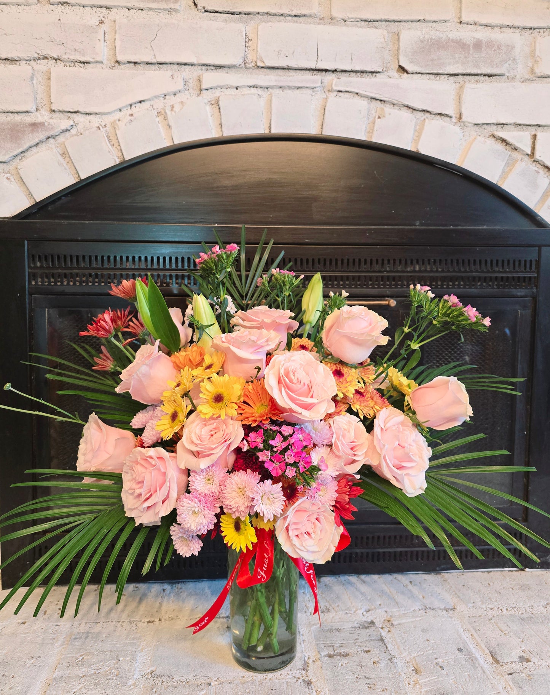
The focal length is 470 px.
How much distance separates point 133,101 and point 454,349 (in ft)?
2.83

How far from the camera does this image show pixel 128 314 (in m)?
0.96

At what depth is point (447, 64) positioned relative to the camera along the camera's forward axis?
39.7 inches

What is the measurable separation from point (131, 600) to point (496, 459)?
83cm

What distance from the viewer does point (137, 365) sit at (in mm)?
596

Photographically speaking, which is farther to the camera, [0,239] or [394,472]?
[0,239]

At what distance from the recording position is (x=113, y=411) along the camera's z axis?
86 centimetres

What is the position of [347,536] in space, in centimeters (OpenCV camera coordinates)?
(10, 26, 65)

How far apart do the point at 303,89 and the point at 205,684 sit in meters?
1.10

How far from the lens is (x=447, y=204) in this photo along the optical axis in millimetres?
1015

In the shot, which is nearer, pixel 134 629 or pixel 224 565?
pixel 134 629

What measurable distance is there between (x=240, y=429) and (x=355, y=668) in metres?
0.47

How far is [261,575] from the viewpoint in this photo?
0.60 meters

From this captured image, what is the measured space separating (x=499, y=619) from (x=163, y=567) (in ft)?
2.15

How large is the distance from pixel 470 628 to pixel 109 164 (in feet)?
3.70

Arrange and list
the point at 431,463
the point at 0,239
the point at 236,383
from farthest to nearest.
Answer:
the point at 0,239 → the point at 431,463 → the point at 236,383

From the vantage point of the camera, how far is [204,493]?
56 cm

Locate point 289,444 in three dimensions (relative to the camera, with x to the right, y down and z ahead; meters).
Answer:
(0.02, 0.11, 0.55)

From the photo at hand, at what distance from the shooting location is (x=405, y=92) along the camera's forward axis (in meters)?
1.01

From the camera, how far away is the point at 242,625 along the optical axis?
69cm

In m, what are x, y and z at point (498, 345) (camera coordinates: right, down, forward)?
(0.50, 0.00, 1.03)

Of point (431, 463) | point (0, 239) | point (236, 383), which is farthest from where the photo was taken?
point (0, 239)

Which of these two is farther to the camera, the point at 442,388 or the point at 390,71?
the point at 390,71
